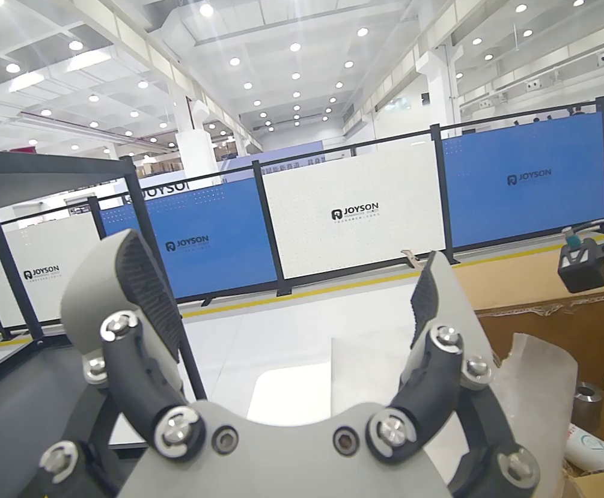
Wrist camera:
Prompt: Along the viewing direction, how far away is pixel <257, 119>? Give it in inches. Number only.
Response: 368.9

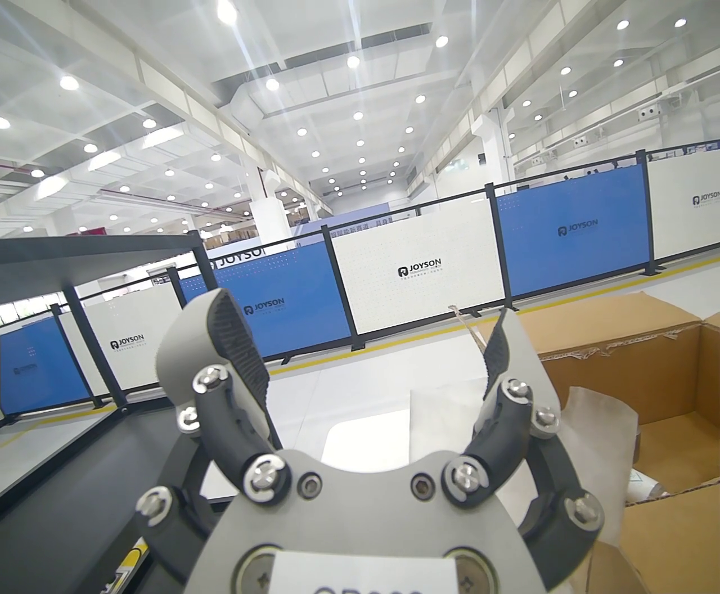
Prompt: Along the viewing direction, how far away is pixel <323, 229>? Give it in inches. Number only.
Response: 93.6

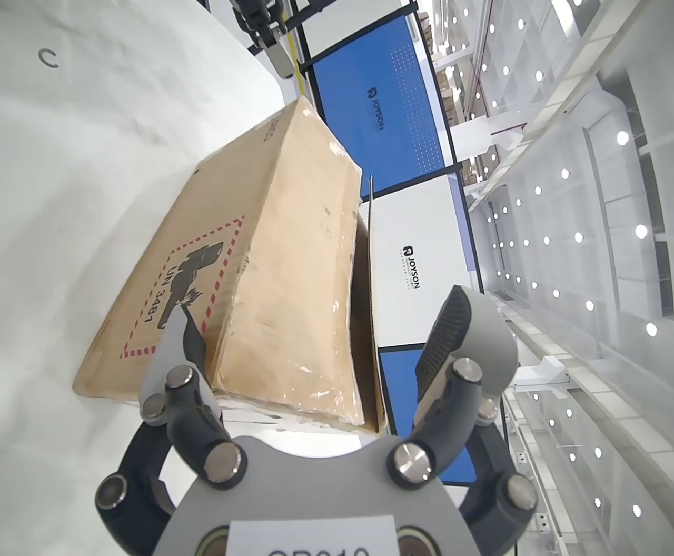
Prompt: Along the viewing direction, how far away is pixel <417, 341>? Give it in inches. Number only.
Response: 94.8

